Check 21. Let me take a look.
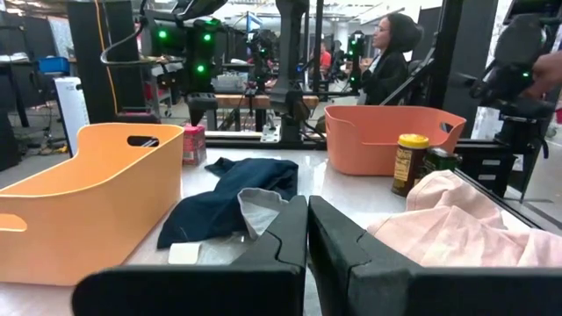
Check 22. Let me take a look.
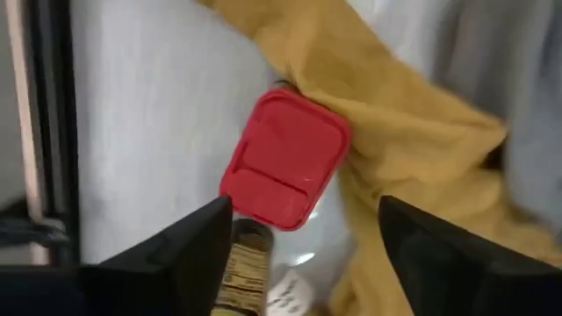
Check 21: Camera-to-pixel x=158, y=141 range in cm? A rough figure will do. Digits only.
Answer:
51
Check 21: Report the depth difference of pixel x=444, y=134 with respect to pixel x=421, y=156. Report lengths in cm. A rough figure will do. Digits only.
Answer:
11
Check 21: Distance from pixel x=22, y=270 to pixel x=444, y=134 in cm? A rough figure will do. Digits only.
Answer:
70
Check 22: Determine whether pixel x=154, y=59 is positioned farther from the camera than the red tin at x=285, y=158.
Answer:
yes
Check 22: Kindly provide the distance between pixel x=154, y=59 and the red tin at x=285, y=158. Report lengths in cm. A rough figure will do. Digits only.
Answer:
13
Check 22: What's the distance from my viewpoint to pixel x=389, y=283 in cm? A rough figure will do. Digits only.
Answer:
21
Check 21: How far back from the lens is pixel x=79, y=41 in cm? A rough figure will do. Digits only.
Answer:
330
